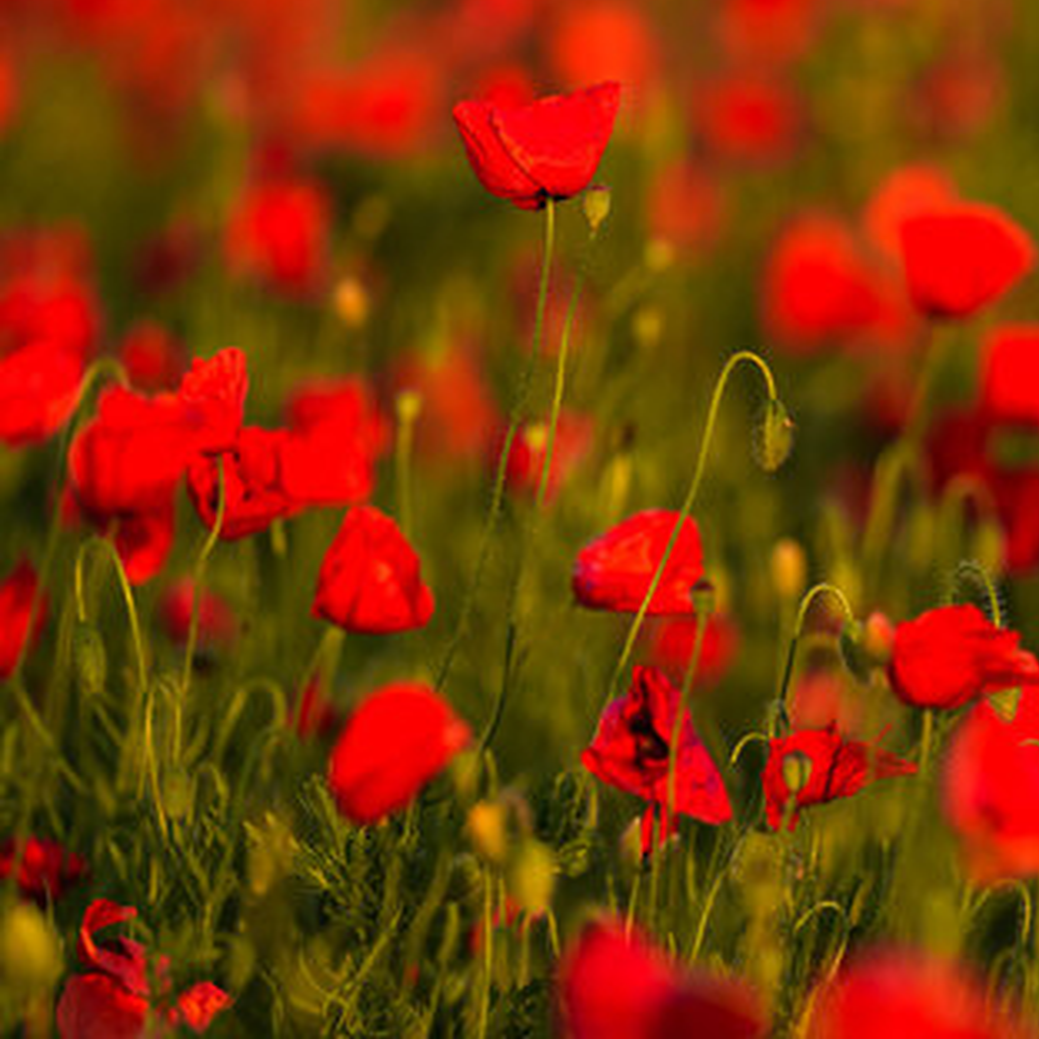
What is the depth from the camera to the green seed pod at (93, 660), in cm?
332.2
